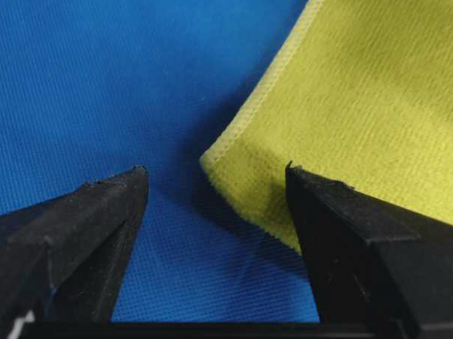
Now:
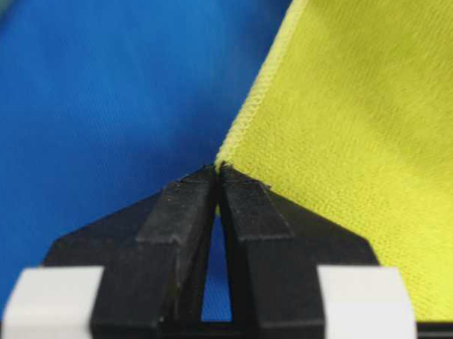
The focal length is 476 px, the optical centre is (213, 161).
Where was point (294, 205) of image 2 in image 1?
on the gripper
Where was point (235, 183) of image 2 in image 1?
on the gripper
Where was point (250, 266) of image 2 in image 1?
on the gripper
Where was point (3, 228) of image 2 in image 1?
out of view
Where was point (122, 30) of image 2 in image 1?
out of view
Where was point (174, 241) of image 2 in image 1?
on the gripper
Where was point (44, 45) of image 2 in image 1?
out of view
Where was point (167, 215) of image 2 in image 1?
on the gripper
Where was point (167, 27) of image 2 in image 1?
out of view
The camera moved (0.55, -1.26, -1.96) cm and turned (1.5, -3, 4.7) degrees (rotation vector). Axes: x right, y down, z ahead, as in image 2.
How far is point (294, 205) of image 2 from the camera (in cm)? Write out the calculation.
Match in image 1: it moves with the camera, so can't triangulate
Depth ≈ 11.7 cm
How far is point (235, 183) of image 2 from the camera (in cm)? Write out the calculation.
Match in image 1: it moves with the camera, so can't triangulate
Depth ≈ 13.6 cm
